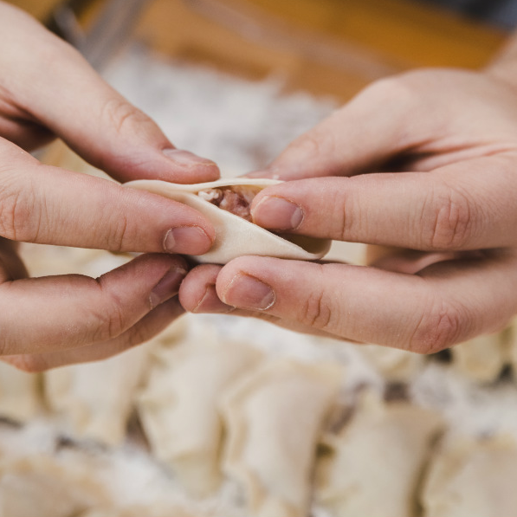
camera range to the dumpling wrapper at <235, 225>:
25cm.
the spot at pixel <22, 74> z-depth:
26cm.
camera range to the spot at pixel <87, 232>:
23cm.
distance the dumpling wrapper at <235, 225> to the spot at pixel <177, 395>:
11cm.
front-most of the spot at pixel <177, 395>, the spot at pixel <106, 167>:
The spot at pixel <106, 167>.
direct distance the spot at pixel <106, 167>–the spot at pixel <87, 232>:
4cm.
